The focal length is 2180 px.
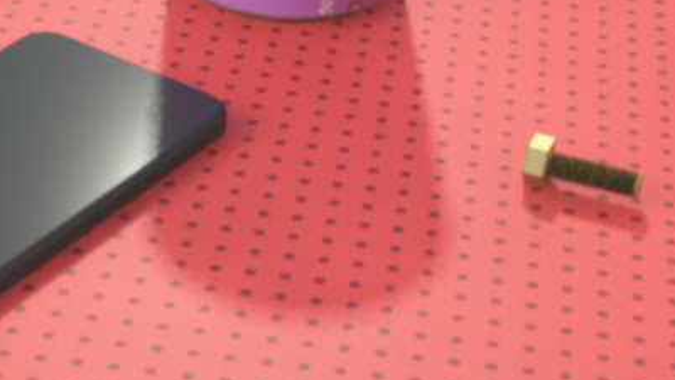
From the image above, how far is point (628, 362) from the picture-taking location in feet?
1.765

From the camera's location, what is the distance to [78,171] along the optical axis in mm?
576

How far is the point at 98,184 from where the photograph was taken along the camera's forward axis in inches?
22.50

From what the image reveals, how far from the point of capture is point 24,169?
0.575m
